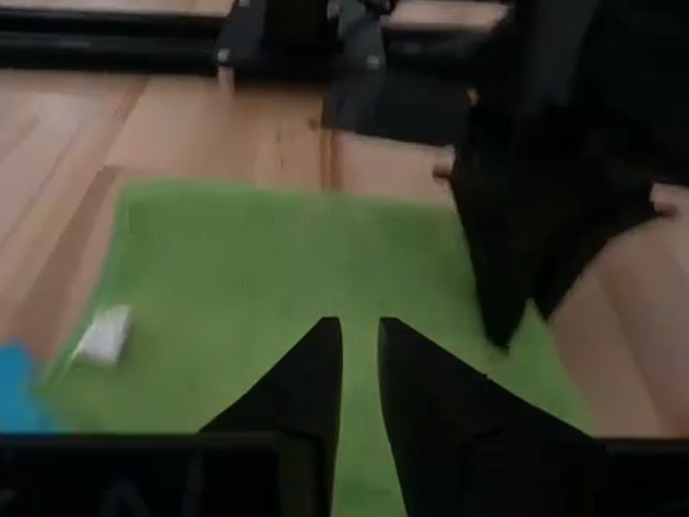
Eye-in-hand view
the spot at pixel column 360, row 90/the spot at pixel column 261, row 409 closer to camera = the spot at pixel column 261, row 409
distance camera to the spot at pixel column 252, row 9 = 39 centimeters
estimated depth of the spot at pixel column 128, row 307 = 21 centimeters
